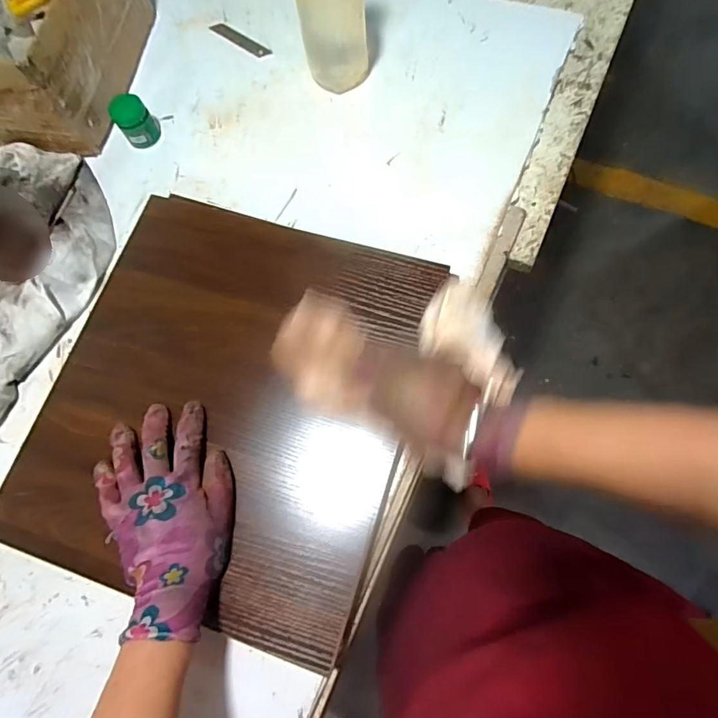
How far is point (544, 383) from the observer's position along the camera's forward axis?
4.449ft

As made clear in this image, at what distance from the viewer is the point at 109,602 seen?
1.378 ft

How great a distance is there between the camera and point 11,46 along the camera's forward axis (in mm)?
501

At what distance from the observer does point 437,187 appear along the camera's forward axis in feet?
1.69

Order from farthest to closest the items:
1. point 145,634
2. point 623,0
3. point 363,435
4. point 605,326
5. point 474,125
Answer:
point 605,326 > point 623,0 > point 474,125 > point 363,435 > point 145,634

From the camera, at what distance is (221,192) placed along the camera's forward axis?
53.5cm

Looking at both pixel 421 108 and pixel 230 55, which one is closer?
pixel 421 108

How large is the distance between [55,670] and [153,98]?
0.64 metres

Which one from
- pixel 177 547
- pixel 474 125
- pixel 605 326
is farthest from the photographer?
pixel 605 326

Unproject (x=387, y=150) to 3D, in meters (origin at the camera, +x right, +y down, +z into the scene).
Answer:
(0.035, -0.247, 0.532)

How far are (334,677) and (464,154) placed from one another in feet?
1.81

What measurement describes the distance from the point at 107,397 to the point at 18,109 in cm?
34.3

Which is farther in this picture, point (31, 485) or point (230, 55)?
point (230, 55)

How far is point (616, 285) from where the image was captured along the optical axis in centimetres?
139.1

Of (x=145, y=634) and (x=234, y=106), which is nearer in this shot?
(x=145, y=634)

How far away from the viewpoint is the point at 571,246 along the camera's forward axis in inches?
56.85

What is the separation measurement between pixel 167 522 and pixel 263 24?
644 mm

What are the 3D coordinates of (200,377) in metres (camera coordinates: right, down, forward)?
(-0.156, 0.018, 0.445)

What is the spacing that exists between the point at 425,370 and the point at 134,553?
0.28 meters

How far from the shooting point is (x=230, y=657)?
39.2 centimetres

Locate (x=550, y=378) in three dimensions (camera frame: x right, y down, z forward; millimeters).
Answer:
(600, 62, 1391)

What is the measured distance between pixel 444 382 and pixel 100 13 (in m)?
0.59

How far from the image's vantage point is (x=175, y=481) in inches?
15.08
